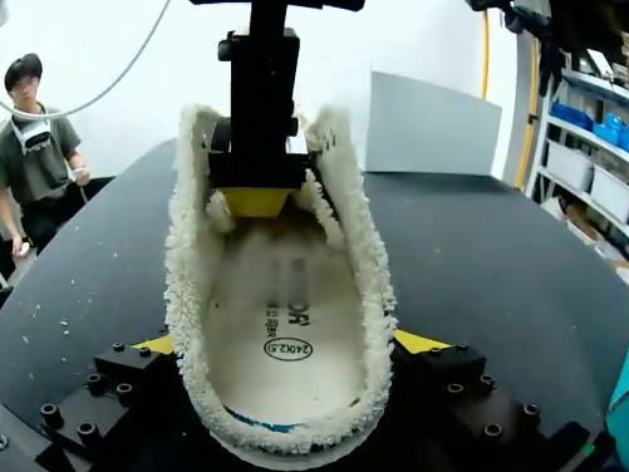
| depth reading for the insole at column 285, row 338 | 9 cm |
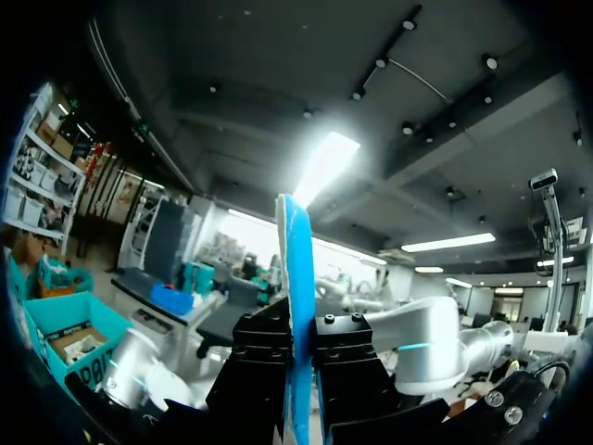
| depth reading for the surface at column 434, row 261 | 475 cm |
